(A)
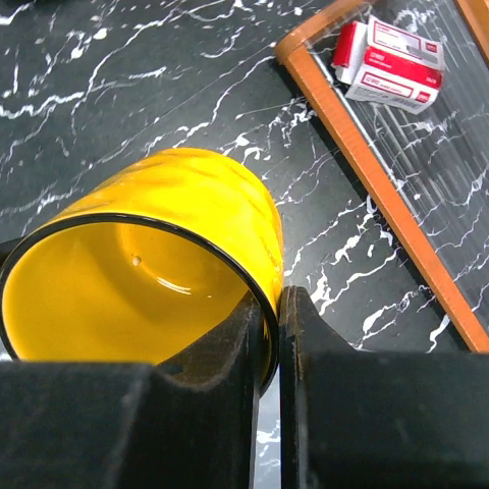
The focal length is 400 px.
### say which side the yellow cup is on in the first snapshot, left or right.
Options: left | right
left

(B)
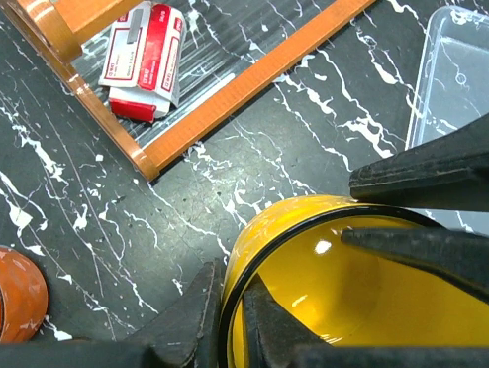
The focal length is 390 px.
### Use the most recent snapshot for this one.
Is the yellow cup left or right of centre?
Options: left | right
right

